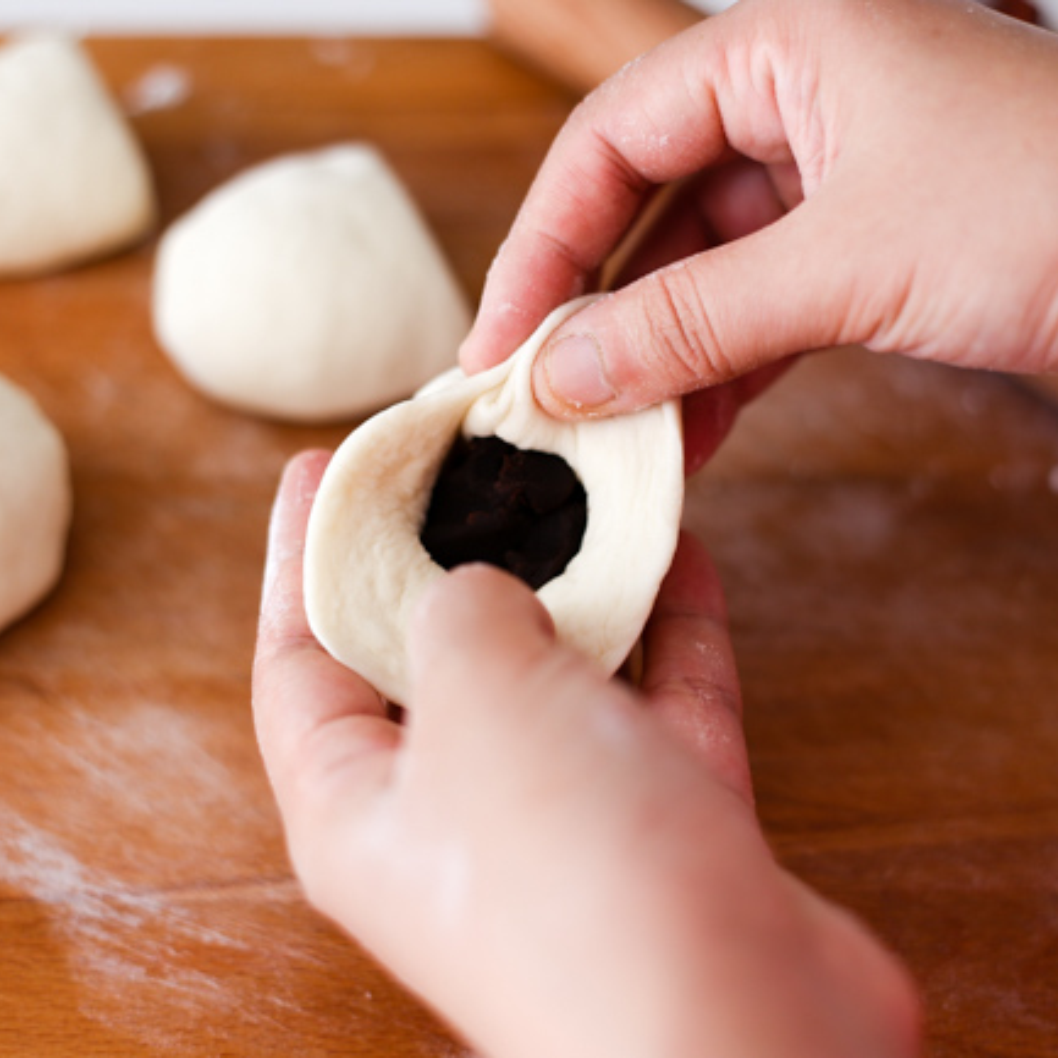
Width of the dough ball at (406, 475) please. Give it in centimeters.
My estimate is 7.1 centimeters.
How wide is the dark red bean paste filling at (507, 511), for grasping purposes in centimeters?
Approximately 2.9 centimeters.
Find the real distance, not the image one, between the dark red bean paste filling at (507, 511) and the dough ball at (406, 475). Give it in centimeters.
approx 2.1 centimeters
